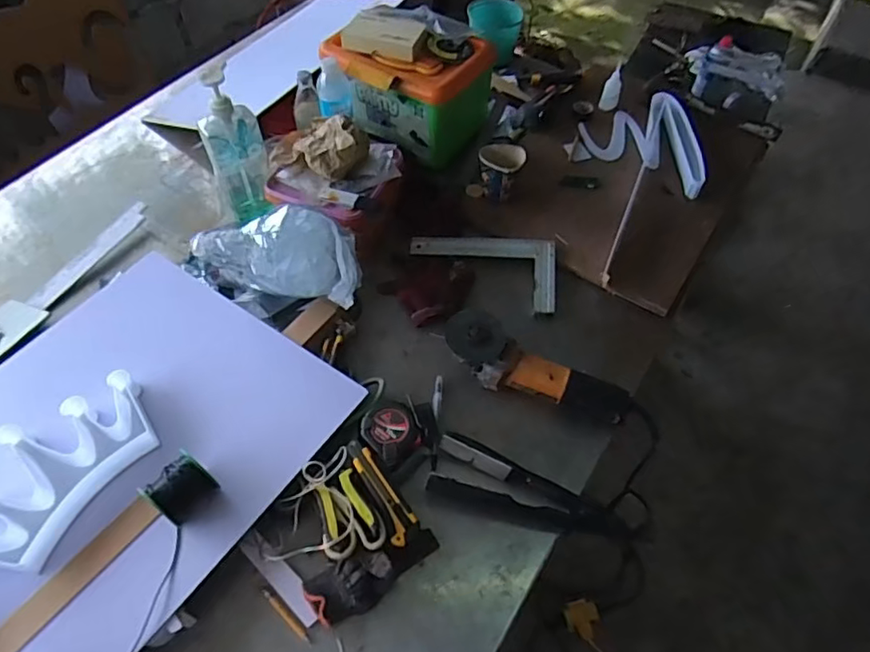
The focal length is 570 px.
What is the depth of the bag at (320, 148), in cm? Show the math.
Edge pixels: (276, 171), (363, 131)
Real size ~ 16.2 cm
Size in the image = sqrt((363 - 276)**2 + (171 - 131)**2) = 96 px
Depth = focal length * real size / size in the image = 570 * 16.2 / 96 = 96.2 cm
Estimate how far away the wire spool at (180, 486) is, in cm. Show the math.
Edge pixels: (159, 510), (203, 467)
Real size ~ 7.7 cm
Size in the image = sqrt((203 - 159)**2 + (510 - 467)**2) = 62 px
Depth = focal length * real size / size in the image = 570 * 7.7 / 62 = 70.8 cm
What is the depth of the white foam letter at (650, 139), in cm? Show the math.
Edge pixels: (653, 95), (694, 199)
Real size ~ 22.5 cm
Size in the image = sqrt((694 - 653)**2 + (199 - 95)**2) = 112 px
Depth = focal length * real size / size in the image = 570 * 22.5 / 112 = 114.5 cm
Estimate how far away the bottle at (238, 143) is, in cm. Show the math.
Edge pixels: (209, 68), (260, 216)
Real size ~ 26.6 cm
Size in the image = sqrt((260 - 209)**2 + (216 - 68)**2) = 157 px
Depth = focal length * real size / size in the image = 570 * 26.6 / 157 = 96.6 cm
